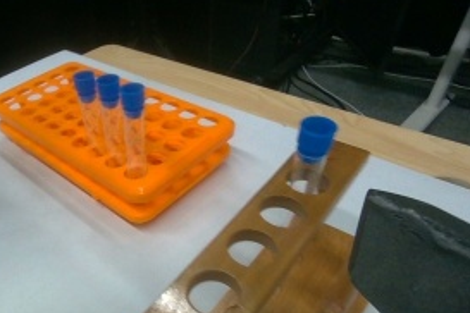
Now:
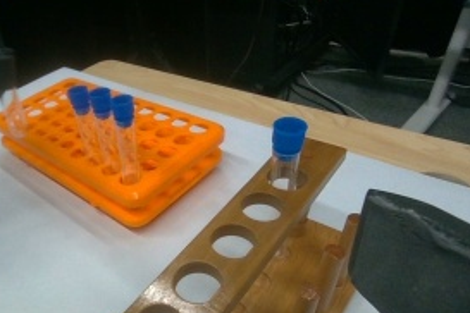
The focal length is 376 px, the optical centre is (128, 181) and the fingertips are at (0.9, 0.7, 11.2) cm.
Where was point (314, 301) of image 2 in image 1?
out of view
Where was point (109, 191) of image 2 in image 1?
[112, 185]
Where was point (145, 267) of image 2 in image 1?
[149, 266]
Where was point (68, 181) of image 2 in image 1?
[68, 171]
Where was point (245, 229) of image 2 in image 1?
[263, 235]
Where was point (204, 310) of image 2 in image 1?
out of view
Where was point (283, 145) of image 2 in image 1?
[309, 146]
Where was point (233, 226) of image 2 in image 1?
[250, 231]
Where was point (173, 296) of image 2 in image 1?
[187, 308]
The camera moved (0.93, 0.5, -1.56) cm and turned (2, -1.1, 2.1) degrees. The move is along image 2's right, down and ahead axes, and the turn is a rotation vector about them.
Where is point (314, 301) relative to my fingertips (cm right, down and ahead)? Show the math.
In image 1: out of view, so can't triangulate
Depth by eye ≈ 17.3 cm
Right of the camera = (x − centre x) × depth / focal length = (314 − 128) × 17.3 / 376 = 8.6 cm
Down from the camera = (y − centre y) × depth / focal length = (301 − 181) × 17.3 / 376 = 5.5 cm
Offset = (right, down, depth) − fingertips = (8.6, 5.5, 17.3) − (0.9, 0.7, 11.2) = (7.7, 4.8, 6.1) cm
Would the fingertips close on that exact spot? no
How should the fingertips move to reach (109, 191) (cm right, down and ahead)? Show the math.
In image 1: (112, 185)
Lens distortion: small
Without the rotation = (112, 185) rotated by (-2, 1.1, -2.1) degrees = (120, 199)
Disparity in x = 120 − 109 = 11 px
Pixels from centre = 120 − 128 = -8 px
Depth = (focal length × move right − pixels from centre × move ahead) / disparity = (376 × 0.93 − (-8) × (-1.56)) / 11 = (349.68 − 12.48) / 11 = 337.2 / 11 = 30.7 cm
Right of the camera = (x − centre x) × depth / focal length = (109 − 128) × 30.7 / 376 = -1.6 cm
Down from the camera = (y − centre y) × depth / focal length = (191 − 181) × 30.7 / 376 = 0.8 cm
Offset = (right, down, depth) − fingertips = (-1.6, 0.8, 30.7) − (0.9, 0.7, 11.2) = (-2.5, 0.1, 19.5) cm
Would the fingertips close on that exact spot? no
